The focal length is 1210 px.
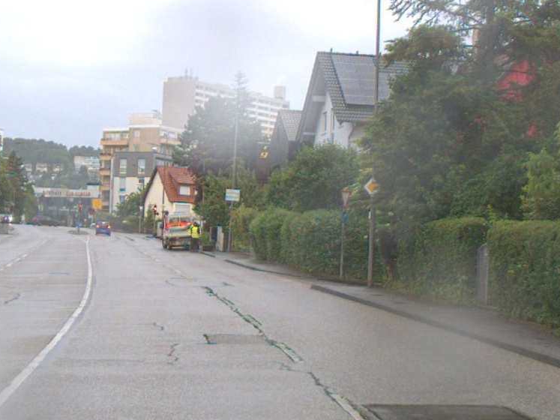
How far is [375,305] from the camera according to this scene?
26635 millimetres

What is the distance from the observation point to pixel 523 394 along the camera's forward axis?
12.3 m

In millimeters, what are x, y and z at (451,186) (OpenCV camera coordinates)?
(4210, -548, 30067)

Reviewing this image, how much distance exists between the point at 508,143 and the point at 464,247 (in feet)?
12.8

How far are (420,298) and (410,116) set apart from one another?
185 inches

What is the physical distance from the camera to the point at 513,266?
22616mm

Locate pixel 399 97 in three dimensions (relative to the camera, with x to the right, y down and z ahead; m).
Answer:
(3.19, -2.88, 32.75)

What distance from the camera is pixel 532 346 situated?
16.7 meters

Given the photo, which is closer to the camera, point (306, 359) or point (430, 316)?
point (306, 359)

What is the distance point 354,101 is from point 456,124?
32395mm

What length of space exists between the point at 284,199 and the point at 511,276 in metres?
34.7

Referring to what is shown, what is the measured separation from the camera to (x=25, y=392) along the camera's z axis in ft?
38.2

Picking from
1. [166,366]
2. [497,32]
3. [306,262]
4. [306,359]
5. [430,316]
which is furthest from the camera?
[306,262]

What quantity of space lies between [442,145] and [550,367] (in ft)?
54.4

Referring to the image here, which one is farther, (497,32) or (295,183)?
(295,183)

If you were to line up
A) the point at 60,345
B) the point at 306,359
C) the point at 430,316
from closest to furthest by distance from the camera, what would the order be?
the point at 306,359 < the point at 60,345 < the point at 430,316

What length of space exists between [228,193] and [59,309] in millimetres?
47498

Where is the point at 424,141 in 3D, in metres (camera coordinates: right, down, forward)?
(3.74, -1.69, 31.78)

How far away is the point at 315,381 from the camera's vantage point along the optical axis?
43.5 ft

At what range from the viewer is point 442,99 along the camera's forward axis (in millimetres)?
30714

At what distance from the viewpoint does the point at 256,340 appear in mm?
17822

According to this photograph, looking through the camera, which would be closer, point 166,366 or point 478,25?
point 166,366

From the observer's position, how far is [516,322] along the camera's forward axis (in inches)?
840
